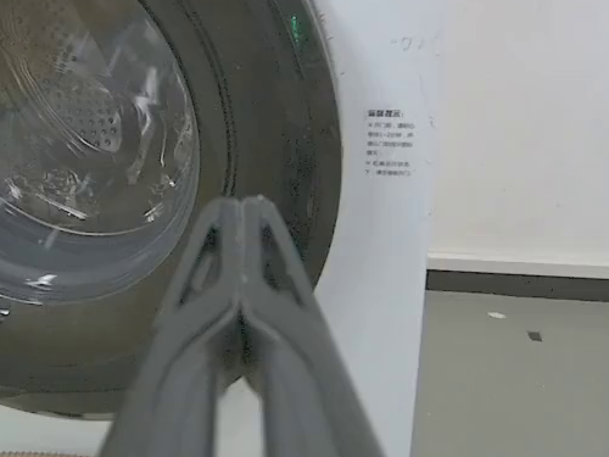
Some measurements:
Q: How far from the camera would you say pixel (331, 267) is in millimetres? Reply in plain English.
A: Estimated at 458mm.
Q: Camera-to-pixel (554, 267) range in millimetres? Reply in plain English.
A: Roughly 1026mm from the viewpoint.
Q: How much further from the lens than pixel (418, 179) is pixel (563, 363) in millimetres? Reply in plain English.
A: It's 520mm deeper.
Q: If I'm looking through this camera, how far away is pixel (590, 92) in millimetres? Reply in plain English.
A: I'd say 892mm.
Q: Distance of pixel (263, 12) from the lens in millimetres? Reply in plain English.
A: 336mm.
